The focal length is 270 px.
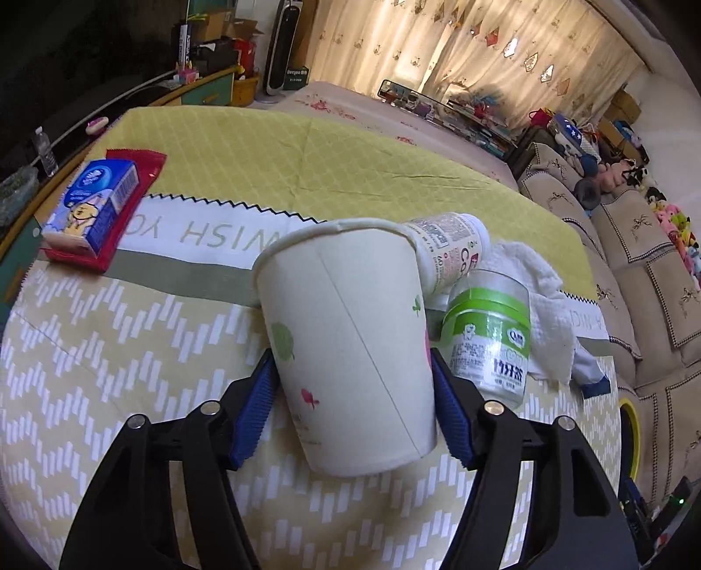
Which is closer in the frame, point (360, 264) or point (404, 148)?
point (360, 264)

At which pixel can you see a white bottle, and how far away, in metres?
(451,250), 0.132 metres

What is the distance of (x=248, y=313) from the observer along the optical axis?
0.133m

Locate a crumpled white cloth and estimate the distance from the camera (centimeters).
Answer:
(534, 290), 17.1 centimeters

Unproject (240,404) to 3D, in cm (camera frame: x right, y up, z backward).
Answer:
(-3.5, -3.7, -7.8)

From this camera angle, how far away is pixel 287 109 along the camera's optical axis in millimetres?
1346

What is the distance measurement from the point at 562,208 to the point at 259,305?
1741 millimetres

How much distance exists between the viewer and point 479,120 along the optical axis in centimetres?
182.6

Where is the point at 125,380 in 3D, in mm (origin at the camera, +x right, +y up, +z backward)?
(-111, -45, -95)

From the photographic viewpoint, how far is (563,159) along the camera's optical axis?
1.370 metres

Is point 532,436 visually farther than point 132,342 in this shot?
No

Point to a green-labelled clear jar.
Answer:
[486,338]

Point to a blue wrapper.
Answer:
[591, 382]

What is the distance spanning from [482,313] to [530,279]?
0.290 ft

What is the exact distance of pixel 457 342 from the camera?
126 mm

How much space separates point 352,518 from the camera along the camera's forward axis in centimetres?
9.4

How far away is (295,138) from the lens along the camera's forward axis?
7.60 inches

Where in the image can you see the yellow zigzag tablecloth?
(109, 351)

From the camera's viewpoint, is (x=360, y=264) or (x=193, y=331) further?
(x=193, y=331)

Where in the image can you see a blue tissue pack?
(94, 206)

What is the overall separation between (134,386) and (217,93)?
1.934m

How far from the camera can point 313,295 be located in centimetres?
8.7

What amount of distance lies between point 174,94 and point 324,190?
155.0 centimetres
